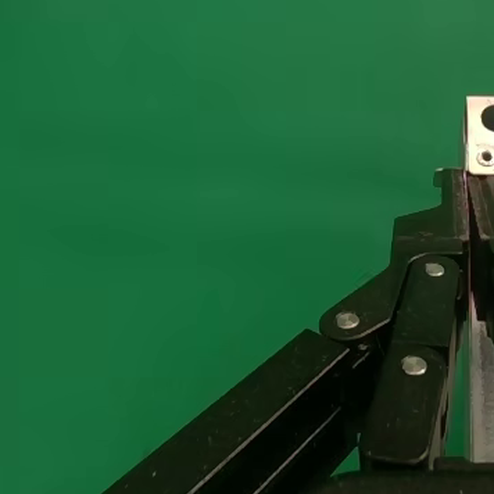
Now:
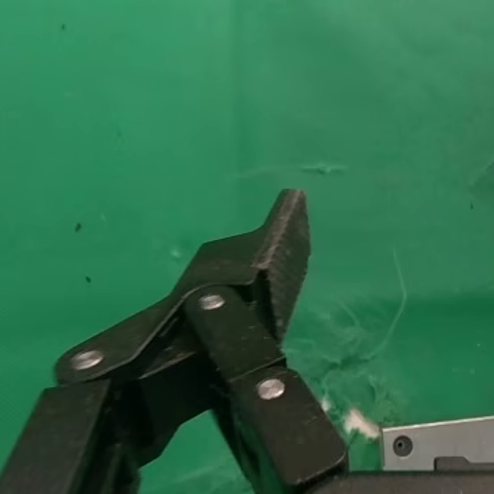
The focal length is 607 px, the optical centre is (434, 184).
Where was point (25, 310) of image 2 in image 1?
[265, 156]
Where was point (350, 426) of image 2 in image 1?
out of view
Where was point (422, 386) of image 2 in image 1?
out of view
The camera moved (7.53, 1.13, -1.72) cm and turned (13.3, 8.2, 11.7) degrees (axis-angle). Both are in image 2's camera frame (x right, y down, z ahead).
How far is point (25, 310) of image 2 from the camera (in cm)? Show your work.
Match in image 1: (265, 156)
Lens distortion: small
Without the rotation = (265, 156) rotated by (-13.3, -8.2, -11.7) degrees = (174, 347)
Shift in x = 174 - 25 = 149 px
Pixels from centre = 174 - 434 = -260 px
Depth = (focal length * move right - pixels from centre * move ahead) / shift = (607 * 7.53 - (-260) * (-1.72)) / 149 = (4570.71 - 447.2) / 149 = 4123.51 / 149 = 27.7 cm
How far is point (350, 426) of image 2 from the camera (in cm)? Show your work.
Match in image 1: out of view, so can't triangulate
Depth ≈ 26.9 cm
